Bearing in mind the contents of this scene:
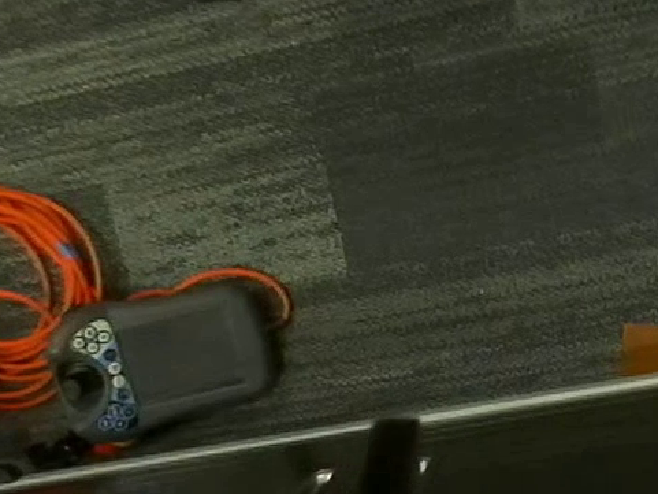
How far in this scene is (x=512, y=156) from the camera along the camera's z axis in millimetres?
1211

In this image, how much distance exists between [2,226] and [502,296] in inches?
26.46

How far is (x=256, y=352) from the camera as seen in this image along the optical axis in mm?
1310

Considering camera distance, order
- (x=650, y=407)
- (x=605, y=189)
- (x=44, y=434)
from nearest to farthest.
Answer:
(x=650, y=407) < (x=605, y=189) < (x=44, y=434)

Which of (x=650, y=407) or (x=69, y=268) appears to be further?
(x=69, y=268)

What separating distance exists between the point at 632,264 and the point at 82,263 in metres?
0.719

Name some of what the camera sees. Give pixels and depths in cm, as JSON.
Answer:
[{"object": "carpeted floor", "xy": [512, 119], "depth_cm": 120.3}]

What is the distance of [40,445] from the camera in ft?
4.747

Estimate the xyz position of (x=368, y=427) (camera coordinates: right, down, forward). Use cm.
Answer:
(4.5, 20.1, 111.5)

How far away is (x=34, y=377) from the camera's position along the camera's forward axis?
1.428 m

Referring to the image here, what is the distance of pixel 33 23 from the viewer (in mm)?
1373

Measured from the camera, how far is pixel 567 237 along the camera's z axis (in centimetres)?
120.5

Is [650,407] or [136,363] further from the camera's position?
[136,363]

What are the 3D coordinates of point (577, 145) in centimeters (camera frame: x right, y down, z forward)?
(29.8, -12.3, 118.4)

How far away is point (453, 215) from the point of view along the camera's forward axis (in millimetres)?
1246

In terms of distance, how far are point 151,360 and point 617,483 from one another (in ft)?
2.445

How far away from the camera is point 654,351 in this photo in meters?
1.189

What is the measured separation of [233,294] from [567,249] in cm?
42.5
